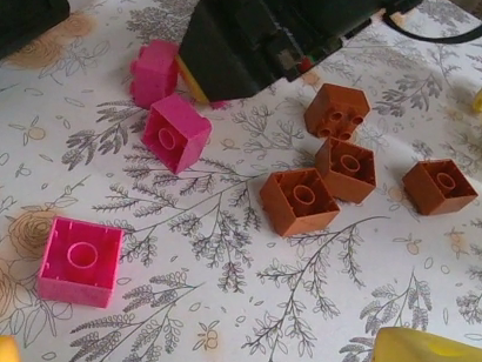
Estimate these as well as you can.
If the image were flipped top to bottom before planning, on which side, right or left, would the pink lego at (x=82, y=252) appear?
a. left b. right
a.
After rotating the image 360 degrees, does the orange-brown brick at (x=339, y=107) appear to the left of the pink lego at (x=82, y=252)?
a. yes b. no
b.
Which answer, left or right, is the mistaken side of the gripper where the orange-brown brick at (x=339, y=107) sits in the camera view?
a. left b. right
a.
